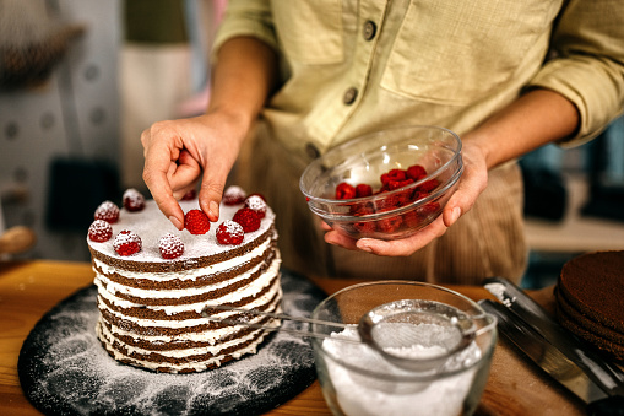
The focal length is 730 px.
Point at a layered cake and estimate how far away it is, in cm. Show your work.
Position in the image: (183, 280)
Edges: (97, 302), (278, 258)
Size in pixels = √((278 - 97)² + (302 - 258)²) = 186 px
Real size ≈ 15.7 cm
Distance from the camera = focal length × real size / size in pixels = 730 × 15.7 / 186 = 61.6 cm
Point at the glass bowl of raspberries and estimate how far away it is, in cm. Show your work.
Position in the image: (385, 182)
Edges: (308, 204), (461, 160)
Size in pixels = √((461 - 308)² + (204 - 160)²) = 159 px
Real size ≈ 13.8 cm
Distance from the camera = focal length × real size / size in pixels = 730 × 13.8 / 159 = 63.4 cm
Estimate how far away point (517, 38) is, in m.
0.651
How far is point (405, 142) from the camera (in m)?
0.683
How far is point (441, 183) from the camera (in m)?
0.587
